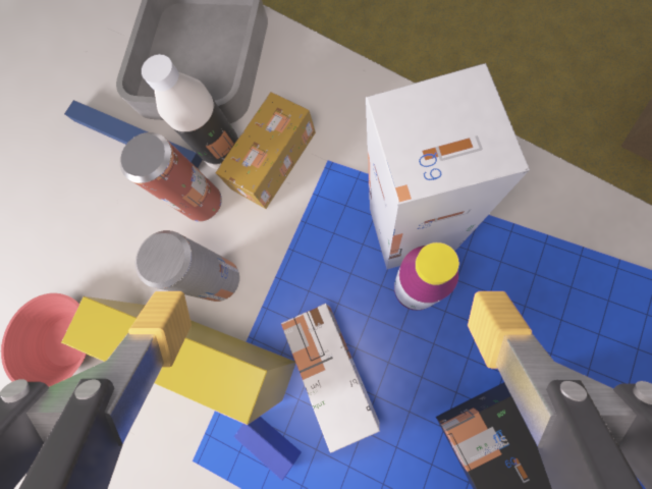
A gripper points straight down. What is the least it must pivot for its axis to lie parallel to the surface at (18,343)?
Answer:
35°
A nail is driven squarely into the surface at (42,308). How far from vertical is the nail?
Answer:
56°
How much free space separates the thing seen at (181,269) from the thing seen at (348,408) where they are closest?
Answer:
77 millimetres
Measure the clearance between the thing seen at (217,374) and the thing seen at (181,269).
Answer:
30 millimetres
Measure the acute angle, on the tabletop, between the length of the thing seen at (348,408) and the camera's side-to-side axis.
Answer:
67°
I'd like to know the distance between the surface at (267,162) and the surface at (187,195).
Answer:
95 millimetres
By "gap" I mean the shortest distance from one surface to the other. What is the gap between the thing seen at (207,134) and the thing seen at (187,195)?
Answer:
23 millimetres
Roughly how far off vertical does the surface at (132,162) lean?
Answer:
90°
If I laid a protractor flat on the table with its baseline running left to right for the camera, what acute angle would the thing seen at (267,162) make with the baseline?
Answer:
59°
